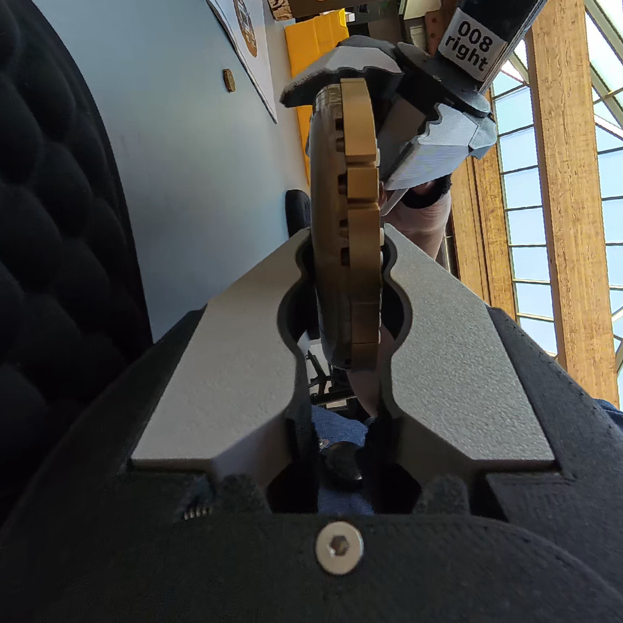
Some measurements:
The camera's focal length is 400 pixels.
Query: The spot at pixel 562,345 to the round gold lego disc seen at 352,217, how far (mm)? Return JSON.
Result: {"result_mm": 5349}
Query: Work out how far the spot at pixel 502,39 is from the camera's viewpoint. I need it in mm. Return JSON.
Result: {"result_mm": 219}
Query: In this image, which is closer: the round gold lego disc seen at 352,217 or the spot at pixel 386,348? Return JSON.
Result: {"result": "round gold lego disc seen at 352,217"}
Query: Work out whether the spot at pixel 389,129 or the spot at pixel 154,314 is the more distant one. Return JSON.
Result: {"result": "spot at pixel 389,129"}
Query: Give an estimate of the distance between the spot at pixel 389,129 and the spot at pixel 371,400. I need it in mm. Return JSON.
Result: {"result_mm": 283}
